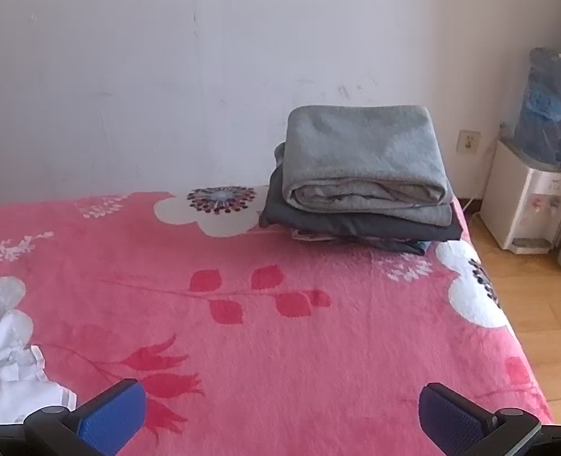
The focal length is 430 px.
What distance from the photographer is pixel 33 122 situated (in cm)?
134.0

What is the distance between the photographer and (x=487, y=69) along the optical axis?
4.102 ft

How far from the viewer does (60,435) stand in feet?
0.24

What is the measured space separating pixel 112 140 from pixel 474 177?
130.8 centimetres

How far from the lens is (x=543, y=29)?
1142 millimetres

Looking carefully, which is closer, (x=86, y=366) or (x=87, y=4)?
(x=86, y=366)

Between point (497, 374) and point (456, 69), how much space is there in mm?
1167

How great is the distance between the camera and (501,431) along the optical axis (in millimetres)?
76

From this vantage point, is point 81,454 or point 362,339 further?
point 362,339

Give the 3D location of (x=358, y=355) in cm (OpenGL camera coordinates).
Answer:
(7.8, -12.5, -40.7)

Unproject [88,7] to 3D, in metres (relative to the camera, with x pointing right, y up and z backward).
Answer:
(-0.602, 0.722, -1.143)

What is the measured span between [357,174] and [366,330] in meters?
0.18

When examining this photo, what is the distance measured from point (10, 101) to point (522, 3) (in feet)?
5.86

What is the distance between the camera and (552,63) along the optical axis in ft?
3.49

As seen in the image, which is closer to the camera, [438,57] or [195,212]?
[195,212]

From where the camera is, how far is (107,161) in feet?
4.73

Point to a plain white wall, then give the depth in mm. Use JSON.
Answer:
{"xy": [166, 52], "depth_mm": 1238}

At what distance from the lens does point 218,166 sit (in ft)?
4.80

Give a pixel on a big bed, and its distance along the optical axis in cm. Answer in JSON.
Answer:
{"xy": [257, 319], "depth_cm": 44.6}
